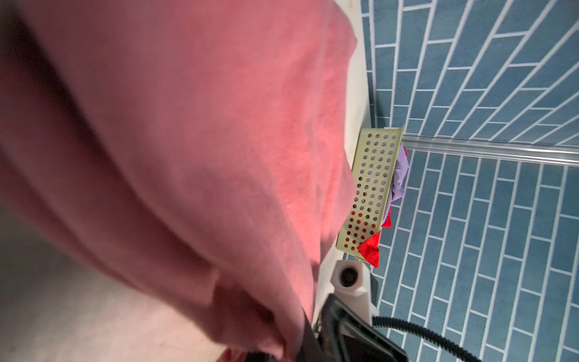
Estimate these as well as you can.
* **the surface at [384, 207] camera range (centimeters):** 41.5
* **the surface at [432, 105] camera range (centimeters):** 48.6
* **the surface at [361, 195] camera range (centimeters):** 44.0
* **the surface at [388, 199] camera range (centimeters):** 42.4
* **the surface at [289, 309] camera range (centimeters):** 8.7
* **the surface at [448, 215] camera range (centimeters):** 59.2
